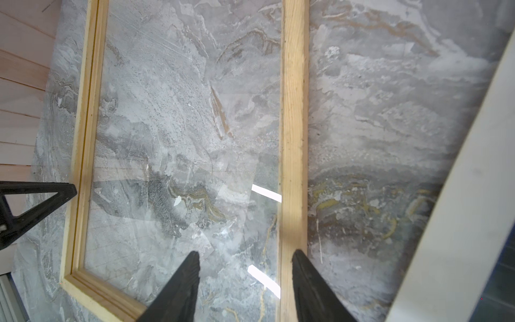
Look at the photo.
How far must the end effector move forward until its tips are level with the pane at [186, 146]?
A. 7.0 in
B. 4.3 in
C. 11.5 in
B
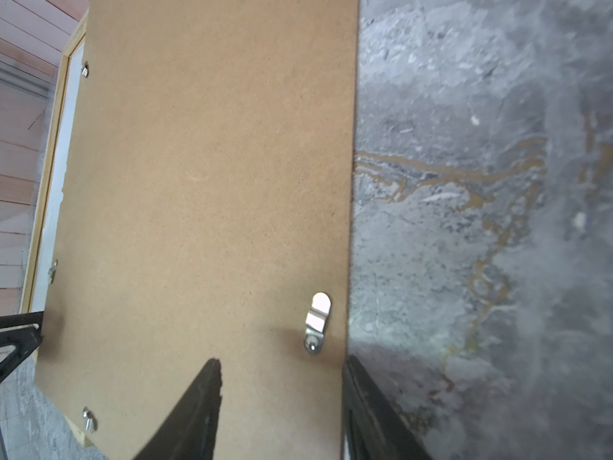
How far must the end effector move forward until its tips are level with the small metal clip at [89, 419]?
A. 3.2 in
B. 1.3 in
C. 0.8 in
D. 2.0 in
D
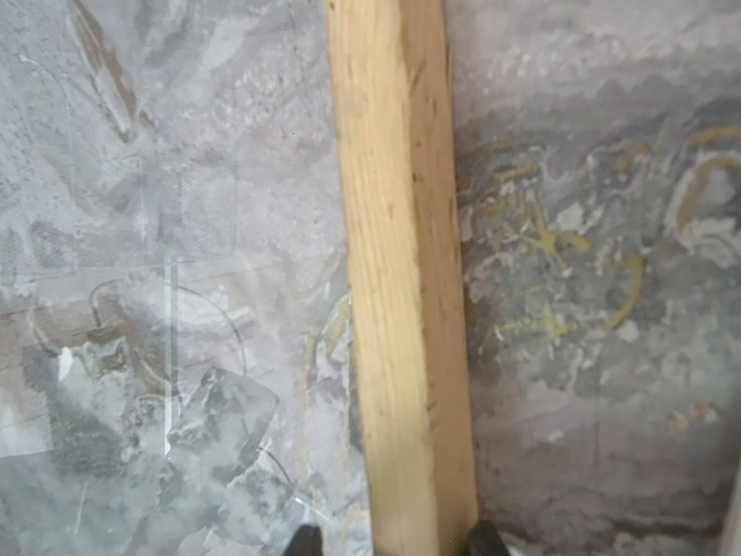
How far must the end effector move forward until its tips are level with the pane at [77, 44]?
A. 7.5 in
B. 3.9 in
B
